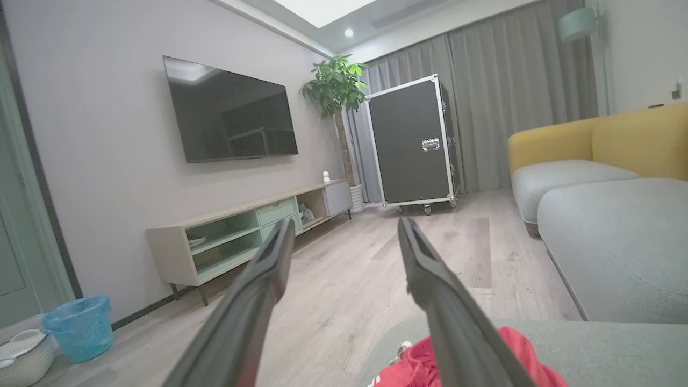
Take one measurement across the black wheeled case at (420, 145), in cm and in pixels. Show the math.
True size ≈ 75.9 cm
Edges: (374, 155), (450, 140)
Size in the image = √((450 − 374)² + (155 − 140)²) = 77 px
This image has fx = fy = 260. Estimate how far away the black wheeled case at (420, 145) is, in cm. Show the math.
Depth = focal length × true size / size in the image = 260 × 75.9 / 77 = 256.3 cm
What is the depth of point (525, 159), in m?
2.46
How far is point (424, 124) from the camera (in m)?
2.52
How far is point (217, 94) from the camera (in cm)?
206.1
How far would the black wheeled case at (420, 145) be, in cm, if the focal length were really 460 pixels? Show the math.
Depth = focal length × true size / size in the image = 460 × 75.9 / 77 = 453.4 cm
